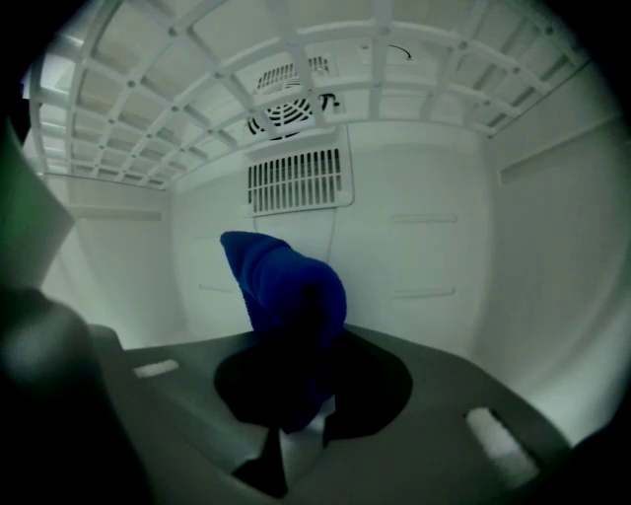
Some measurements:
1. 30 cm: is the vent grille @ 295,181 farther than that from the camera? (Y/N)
N
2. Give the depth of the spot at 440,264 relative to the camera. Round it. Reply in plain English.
10 cm.
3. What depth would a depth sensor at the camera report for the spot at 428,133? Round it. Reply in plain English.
Close to 9 cm.
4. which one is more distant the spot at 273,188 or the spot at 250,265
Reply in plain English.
The spot at 273,188 is more distant.
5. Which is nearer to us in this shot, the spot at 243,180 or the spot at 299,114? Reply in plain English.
I'd say the spot at 299,114.
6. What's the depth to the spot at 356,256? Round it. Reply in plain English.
12 cm.
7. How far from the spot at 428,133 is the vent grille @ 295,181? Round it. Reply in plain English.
Approximately 12 cm.
